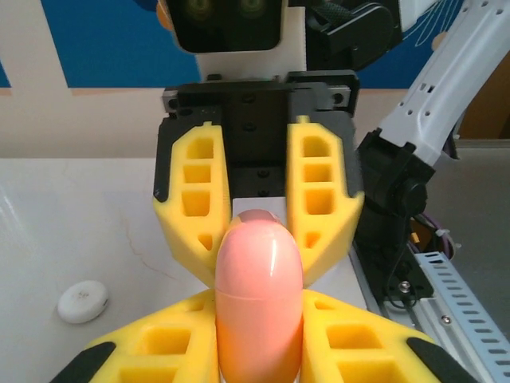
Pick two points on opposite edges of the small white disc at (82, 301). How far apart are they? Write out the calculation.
Physical span ≈ 4.5 cm
Edge pixels: (76, 283), (89, 321)
Span in pixels = √((89 − 76)² + (321 − 283)²) = 40 px
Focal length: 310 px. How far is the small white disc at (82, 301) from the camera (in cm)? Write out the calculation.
Distance = focal length × physical span / span in pixels = 310 × 4.5 / 40 = 34.9 cm
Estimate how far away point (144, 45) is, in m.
0.582
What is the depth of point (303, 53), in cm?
15.0
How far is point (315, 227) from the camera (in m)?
0.109
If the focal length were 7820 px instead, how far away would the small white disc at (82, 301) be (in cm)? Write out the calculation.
Distance = focal length × physical span / span in pixels = 7820 × 4.5 / 40 = 879.8 cm
